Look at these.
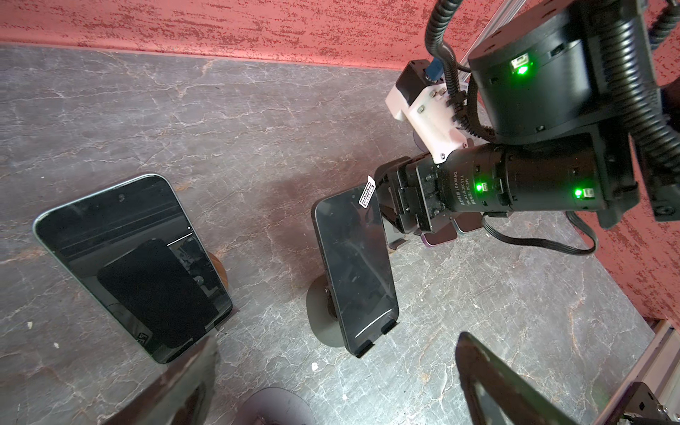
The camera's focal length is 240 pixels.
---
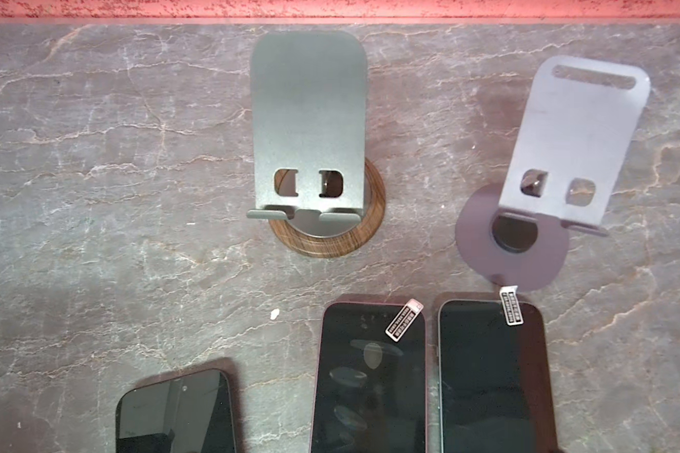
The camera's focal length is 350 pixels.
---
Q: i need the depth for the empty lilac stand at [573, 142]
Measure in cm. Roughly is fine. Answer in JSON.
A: {"result_cm": 19}
